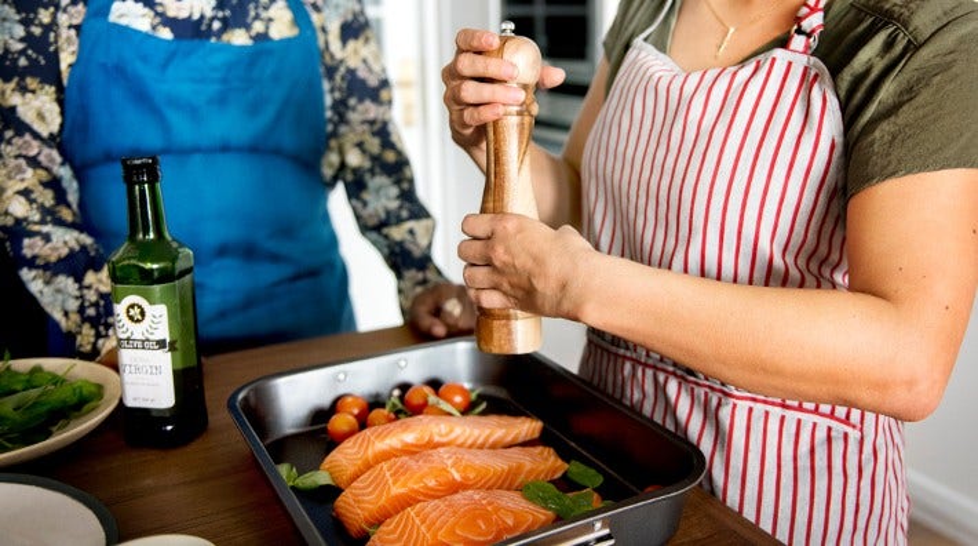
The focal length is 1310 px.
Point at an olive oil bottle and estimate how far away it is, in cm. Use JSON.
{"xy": [156, 320], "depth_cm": 102.3}
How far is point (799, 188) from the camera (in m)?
1.039
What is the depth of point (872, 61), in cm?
98.6
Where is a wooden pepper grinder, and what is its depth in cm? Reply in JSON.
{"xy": [511, 189], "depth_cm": 98.7}
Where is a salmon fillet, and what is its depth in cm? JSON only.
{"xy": [438, 480], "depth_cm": 102.2}
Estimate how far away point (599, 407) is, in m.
1.078
